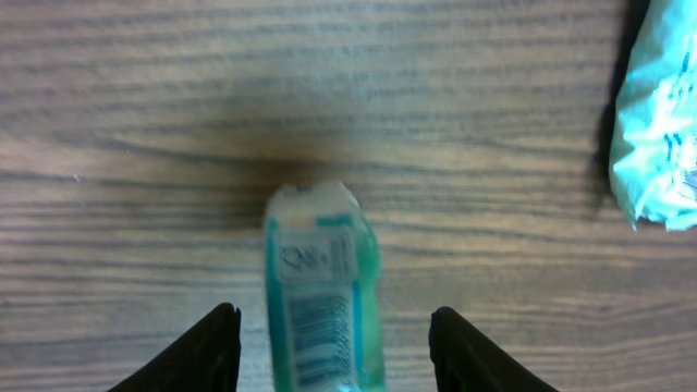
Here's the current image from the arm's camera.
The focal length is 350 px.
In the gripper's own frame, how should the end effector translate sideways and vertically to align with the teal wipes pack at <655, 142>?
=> right: 0.108m, up: 0.037m
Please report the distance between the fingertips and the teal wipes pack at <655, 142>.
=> 0.124m
